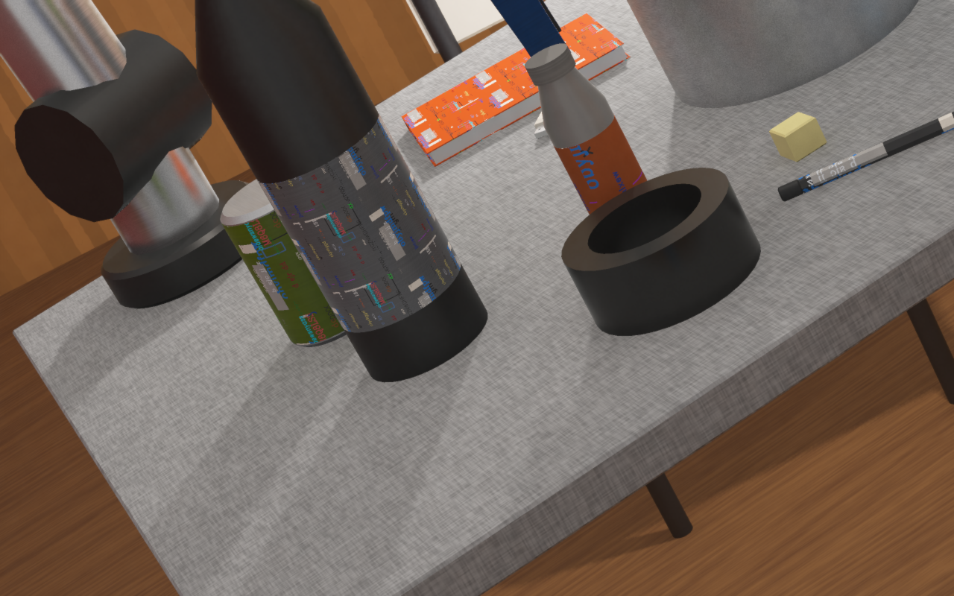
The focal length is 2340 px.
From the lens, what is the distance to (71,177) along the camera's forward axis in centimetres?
183.7

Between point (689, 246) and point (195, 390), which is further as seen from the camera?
point (195, 390)

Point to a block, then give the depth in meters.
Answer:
(797, 136), 1.505 meters

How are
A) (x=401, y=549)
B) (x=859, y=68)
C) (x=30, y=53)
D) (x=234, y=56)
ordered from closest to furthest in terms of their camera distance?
(x=401, y=549) → (x=234, y=56) → (x=859, y=68) → (x=30, y=53)

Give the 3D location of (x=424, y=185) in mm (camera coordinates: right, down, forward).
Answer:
(-41, -87, 1810)

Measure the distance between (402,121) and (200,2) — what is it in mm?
554

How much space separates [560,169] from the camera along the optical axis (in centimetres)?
170.2

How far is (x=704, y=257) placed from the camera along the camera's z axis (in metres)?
1.379

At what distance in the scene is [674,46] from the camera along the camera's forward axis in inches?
64.96

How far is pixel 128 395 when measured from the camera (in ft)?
5.643

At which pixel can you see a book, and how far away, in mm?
(504, 93), 1868 mm

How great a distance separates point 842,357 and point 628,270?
1.787 meters

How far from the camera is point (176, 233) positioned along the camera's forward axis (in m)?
1.862

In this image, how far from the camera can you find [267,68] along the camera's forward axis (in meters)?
1.418

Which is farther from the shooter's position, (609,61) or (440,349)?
(609,61)

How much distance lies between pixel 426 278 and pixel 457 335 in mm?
44

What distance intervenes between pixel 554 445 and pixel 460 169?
0.512 m

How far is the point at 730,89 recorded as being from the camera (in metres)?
1.640

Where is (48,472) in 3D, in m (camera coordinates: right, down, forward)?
(-0.756, 0.308, 4.122)
